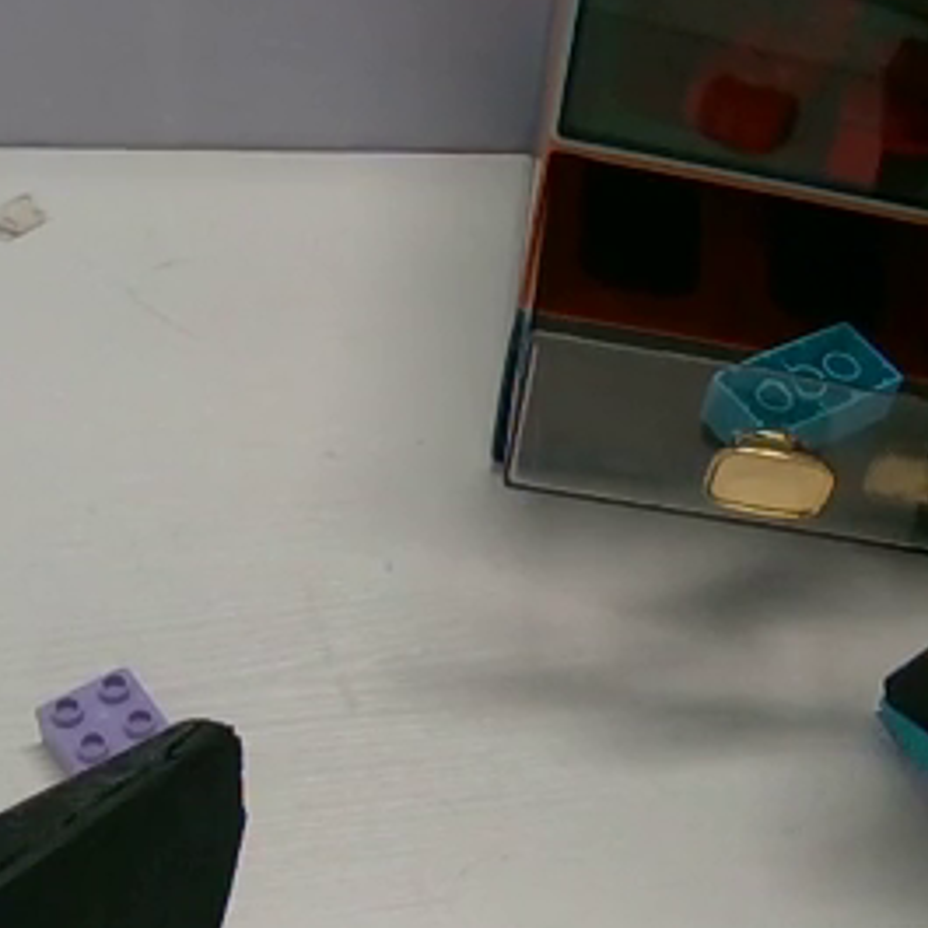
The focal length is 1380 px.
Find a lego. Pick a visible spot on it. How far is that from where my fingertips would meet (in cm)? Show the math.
Where the fingertips would meet: pixel (610, 757), depth ≈ 14.9 cm
Lego: pixel (106, 712), depth ≈ 43.7 cm
Ahead = object depth - fingertip depth = 43.7 - 14.9 = 28.8 cm
Right of the fingertips ≈ -17.1 cm
Down from the fingertips ≈ 1.9 cm
Straight-line distance = sqrt(ahead^2 + right^2 + down^2) = sqrt(28.8^2 + (-17.1)^2 + 1.9^2) = 33.5 cm
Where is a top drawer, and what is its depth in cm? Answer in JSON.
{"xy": [737, 61], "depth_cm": 42.1}
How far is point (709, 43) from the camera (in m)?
0.41
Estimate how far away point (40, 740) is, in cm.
44.7
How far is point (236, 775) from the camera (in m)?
0.15
